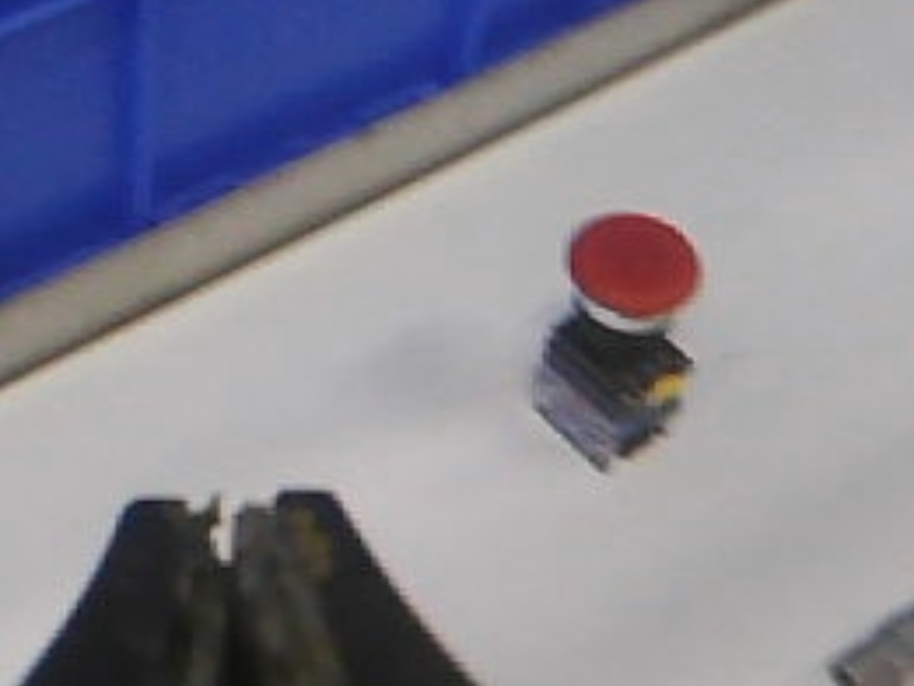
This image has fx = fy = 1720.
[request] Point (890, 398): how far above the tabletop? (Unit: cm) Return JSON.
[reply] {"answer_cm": 0.0}
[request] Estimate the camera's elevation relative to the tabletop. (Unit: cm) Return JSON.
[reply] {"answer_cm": 43.2}
